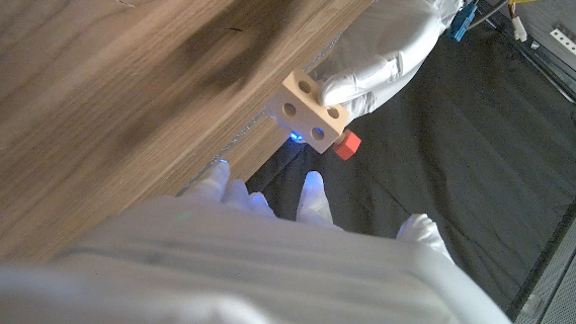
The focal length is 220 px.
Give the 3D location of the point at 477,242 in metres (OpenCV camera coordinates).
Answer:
(0.591, 0.233, 0.675)

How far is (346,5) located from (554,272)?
1.85m

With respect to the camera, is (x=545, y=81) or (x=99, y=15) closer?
(x=99, y=15)

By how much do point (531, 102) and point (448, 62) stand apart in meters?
0.33

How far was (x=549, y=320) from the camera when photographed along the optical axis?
1.17 meters

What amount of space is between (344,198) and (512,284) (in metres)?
0.56

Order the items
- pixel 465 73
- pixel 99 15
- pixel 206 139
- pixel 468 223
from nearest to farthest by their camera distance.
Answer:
pixel 99 15, pixel 206 139, pixel 468 223, pixel 465 73

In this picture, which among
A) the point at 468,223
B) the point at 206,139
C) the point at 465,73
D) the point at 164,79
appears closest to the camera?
the point at 164,79

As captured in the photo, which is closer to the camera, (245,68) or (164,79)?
(164,79)

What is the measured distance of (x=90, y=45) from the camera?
169 millimetres

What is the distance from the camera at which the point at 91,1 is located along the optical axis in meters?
0.16

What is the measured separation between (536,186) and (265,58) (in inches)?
38.18

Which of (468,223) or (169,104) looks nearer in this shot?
(169,104)

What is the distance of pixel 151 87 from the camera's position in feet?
0.75

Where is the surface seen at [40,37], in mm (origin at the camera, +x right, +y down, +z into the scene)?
(-153, -71, 148)

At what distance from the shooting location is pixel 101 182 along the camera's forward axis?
0.26 meters

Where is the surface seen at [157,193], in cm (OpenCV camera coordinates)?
(-20.5, 4.7, 35.7)

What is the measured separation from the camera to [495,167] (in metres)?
0.74

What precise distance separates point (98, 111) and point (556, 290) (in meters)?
2.10

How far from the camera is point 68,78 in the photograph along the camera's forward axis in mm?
172

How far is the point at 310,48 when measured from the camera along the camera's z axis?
42.8 cm

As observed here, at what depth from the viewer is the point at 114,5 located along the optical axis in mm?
166

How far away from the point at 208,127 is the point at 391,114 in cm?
65.2
